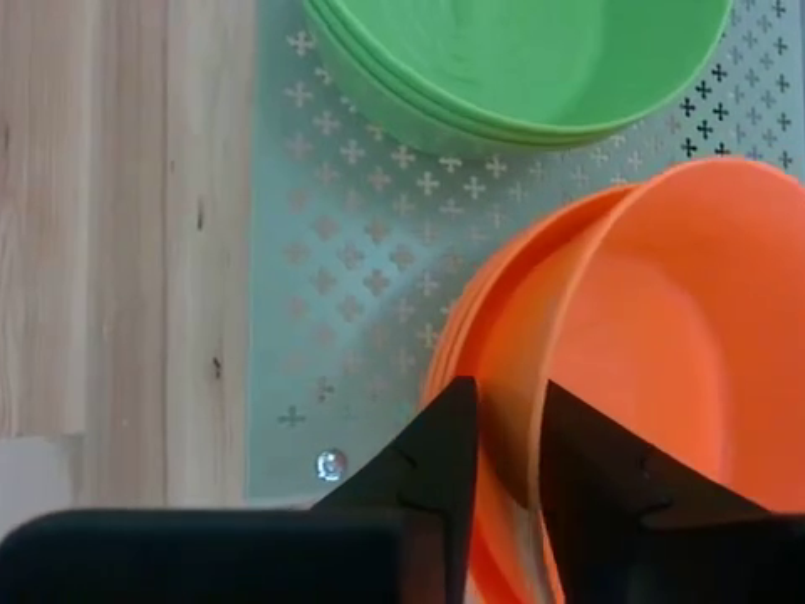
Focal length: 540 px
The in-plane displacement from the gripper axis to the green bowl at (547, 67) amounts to 2.2 centimetres right and 6.7 centimetres up.
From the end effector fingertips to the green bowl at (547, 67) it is 12.2 centimetres.
